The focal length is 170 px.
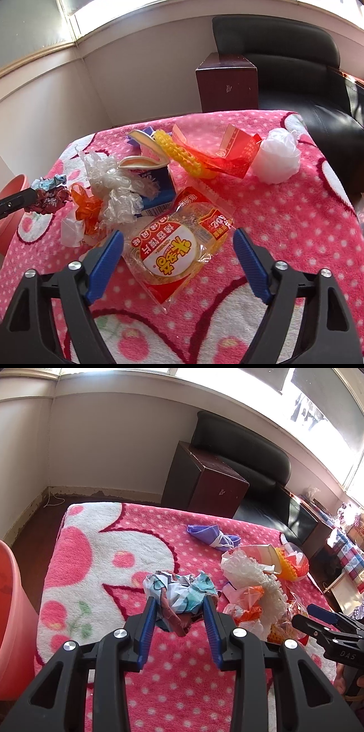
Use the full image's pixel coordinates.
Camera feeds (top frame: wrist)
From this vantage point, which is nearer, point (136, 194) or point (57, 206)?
point (136, 194)

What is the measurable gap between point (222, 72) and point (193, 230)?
46.6cm

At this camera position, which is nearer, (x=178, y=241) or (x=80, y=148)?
(x=178, y=241)

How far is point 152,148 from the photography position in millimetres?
162

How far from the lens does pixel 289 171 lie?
154 millimetres

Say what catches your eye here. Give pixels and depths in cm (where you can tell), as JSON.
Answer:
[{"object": "red net", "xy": [222, 160]}, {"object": "snack bag", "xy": [177, 247], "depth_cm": 11.3}, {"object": "white bag", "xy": [278, 160], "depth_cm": 15.0}, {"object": "carton", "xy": [165, 190], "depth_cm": 17.4}, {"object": "orange scrap", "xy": [88, 210], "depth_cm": 14.9}]

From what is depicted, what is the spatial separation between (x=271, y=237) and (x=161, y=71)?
4.144 ft

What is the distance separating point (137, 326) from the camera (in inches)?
4.13

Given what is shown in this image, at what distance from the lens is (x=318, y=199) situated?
0.480 feet

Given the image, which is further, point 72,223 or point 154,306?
point 72,223

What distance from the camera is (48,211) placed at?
16.5 centimetres

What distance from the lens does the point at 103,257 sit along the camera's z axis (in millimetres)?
80

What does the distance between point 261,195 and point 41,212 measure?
267mm

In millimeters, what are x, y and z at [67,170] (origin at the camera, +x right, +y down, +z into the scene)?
(-234, -24, 296)

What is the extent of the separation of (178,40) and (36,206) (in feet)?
3.948

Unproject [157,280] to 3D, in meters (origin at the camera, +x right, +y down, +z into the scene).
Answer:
(-0.017, 0.067, 0.103)

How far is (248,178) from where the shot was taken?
0.643 feet

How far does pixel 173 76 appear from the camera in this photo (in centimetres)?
107.4
